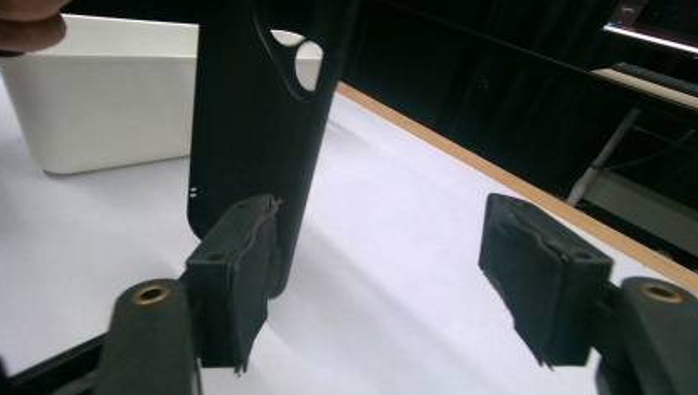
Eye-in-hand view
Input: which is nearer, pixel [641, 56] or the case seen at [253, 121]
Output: The case seen at [253, 121]
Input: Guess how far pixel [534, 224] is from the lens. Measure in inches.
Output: 3.2 in
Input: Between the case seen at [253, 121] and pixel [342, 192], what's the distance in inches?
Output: 7.6 in
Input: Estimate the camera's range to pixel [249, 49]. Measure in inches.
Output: 6.1 in
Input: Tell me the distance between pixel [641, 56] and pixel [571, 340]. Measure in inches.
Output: 68.2 in
